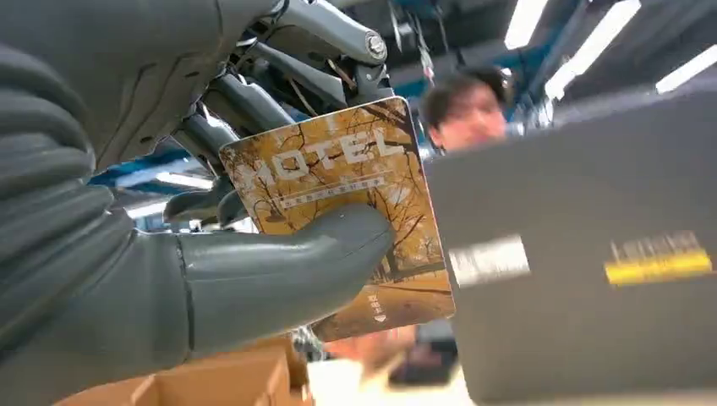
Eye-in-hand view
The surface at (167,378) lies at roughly 0.234 m from the camera.
